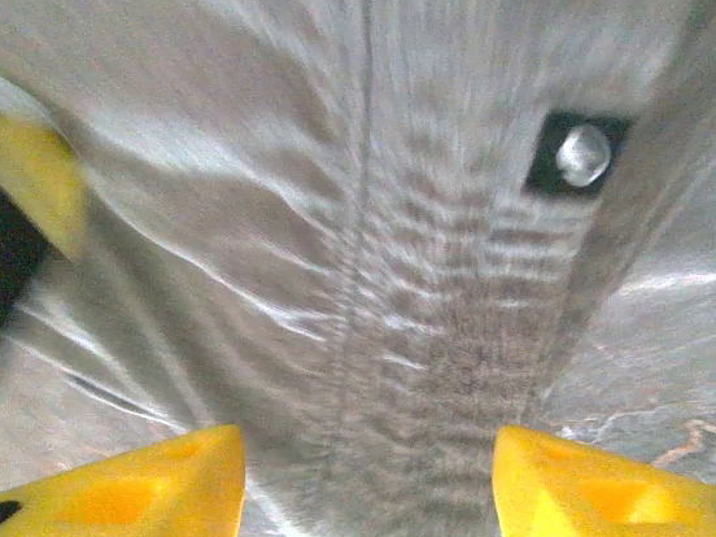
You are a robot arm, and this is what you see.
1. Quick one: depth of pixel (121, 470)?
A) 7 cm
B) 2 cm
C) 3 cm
A
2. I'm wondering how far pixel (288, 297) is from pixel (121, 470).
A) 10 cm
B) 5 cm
A
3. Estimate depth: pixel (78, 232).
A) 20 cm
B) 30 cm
A
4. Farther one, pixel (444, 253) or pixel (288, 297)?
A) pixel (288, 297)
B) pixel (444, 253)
A
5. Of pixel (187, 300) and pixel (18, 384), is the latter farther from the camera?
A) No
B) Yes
B
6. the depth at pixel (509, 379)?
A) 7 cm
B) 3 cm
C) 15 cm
C
